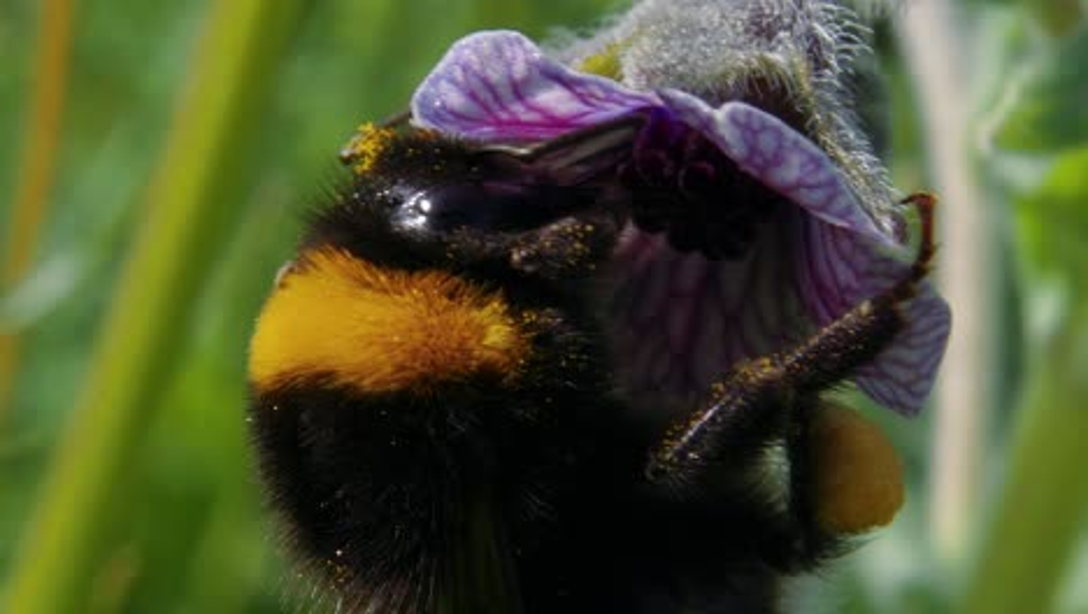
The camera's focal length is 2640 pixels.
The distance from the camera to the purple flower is 6cm.
